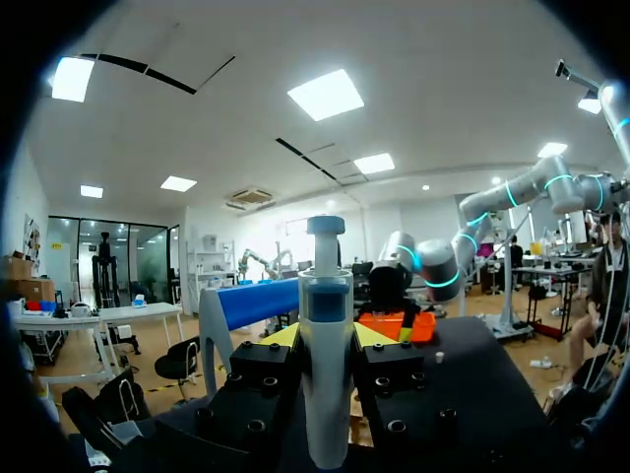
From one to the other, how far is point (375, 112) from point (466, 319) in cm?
224.0

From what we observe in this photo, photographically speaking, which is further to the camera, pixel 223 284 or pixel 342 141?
pixel 223 284

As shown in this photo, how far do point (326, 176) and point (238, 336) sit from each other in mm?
3140

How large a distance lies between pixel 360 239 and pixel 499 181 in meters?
4.05

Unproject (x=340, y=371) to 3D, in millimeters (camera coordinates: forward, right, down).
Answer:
(82, 7, 57)

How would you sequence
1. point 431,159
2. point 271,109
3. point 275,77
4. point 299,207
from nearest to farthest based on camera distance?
1. point 275,77
2. point 271,109
3. point 431,159
4. point 299,207

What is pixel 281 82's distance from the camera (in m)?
1.44

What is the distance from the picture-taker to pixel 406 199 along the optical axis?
5.13 m

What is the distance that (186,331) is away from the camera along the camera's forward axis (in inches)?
109.06

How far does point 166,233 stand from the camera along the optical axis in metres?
4.62

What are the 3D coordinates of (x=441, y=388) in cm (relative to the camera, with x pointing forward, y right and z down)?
(33.1, 25.9, 31.6)

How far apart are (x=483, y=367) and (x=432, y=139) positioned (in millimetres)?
3060

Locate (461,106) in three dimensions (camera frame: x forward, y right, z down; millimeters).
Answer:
(1647, 1598, -1639)

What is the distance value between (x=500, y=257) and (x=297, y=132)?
519.0 centimetres

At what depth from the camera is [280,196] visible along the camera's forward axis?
15.187ft

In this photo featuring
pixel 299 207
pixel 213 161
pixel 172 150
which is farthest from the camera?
pixel 299 207

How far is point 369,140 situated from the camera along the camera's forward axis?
8.491 ft

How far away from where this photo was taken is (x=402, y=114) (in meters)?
1.99

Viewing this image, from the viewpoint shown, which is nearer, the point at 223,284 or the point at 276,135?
the point at 276,135

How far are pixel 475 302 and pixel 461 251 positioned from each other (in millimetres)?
3866

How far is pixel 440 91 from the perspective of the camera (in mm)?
1476

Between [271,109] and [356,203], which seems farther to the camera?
[356,203]

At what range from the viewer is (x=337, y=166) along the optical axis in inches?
131.93
